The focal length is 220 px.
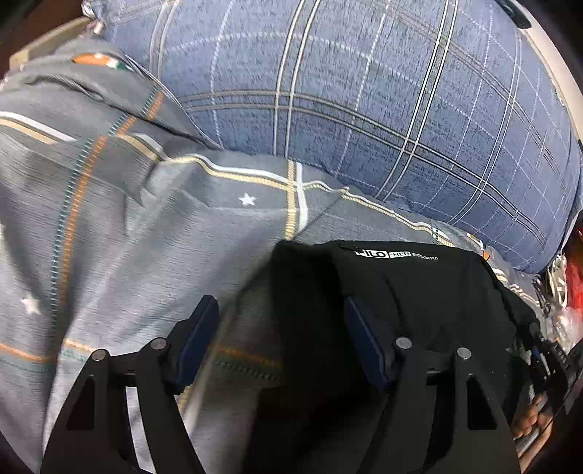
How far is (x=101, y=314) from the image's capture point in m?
0.11

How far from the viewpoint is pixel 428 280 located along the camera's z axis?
7.40 inches

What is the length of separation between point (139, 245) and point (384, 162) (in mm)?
269

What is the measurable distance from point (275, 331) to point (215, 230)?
0.300 ft

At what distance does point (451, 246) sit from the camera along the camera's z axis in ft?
0.82

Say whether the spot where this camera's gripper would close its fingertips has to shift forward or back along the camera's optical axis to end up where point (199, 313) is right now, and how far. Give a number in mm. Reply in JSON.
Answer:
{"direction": "back", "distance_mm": 37}

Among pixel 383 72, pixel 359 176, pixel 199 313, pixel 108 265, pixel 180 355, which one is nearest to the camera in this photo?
pixel 180 355

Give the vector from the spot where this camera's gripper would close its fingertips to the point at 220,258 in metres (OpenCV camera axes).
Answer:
(-0.044, -0.021, 0.029)

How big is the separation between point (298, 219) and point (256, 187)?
0.195 ft

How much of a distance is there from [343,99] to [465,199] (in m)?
0.24

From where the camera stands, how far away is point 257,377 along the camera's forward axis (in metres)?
0.12

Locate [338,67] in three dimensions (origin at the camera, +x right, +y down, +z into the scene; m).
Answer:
(0.058, -0.174, 0.173)

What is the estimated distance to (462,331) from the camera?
155 mm

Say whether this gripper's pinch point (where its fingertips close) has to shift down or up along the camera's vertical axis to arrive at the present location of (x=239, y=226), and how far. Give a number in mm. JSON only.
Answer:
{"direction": "up", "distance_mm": 45}

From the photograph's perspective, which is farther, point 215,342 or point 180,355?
point 215,342

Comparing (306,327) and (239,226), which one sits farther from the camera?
(239,226)

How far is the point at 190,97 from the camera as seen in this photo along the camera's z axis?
20.0 cm

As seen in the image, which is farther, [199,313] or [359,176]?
[359,176]

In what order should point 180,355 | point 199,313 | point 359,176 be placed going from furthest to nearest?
1. point 359,176
2. point 199,313
3. point 180,355

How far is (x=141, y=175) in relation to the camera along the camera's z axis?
172 millimetres

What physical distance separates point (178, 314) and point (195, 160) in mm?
146

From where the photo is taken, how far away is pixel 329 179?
25.9 cm

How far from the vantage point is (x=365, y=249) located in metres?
0.19

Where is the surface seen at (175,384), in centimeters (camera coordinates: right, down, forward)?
(-3.5, 4.8, 5.8)

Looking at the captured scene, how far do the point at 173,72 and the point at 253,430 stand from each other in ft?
1.08

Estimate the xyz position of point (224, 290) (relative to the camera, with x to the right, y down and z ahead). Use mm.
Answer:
(-37, 34, 142)

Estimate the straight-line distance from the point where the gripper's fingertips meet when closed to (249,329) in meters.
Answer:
0.03
